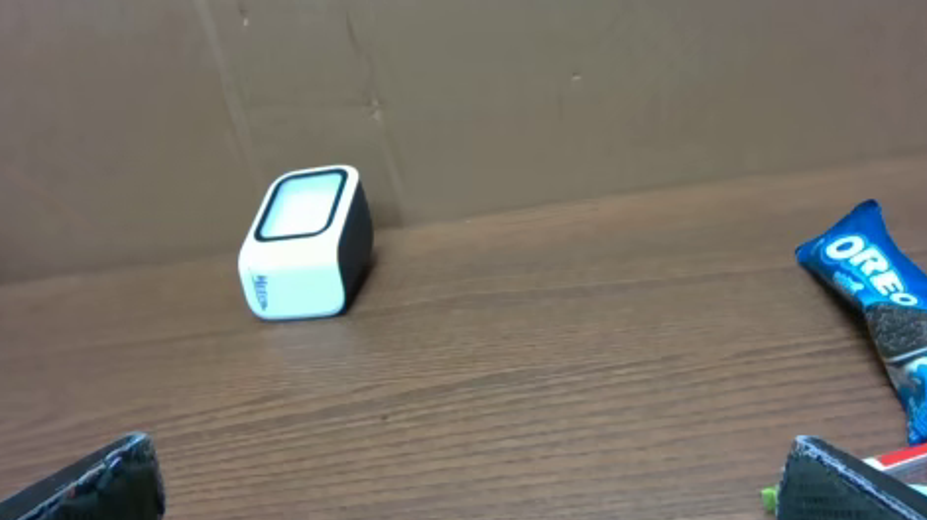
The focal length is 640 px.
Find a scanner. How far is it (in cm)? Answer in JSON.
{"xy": [308, 245], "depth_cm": 52.1}
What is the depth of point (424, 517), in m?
0.324
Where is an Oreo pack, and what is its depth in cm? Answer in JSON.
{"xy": [906, 327], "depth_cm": 32.2}
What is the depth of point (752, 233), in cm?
50.9
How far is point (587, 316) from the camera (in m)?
0.454
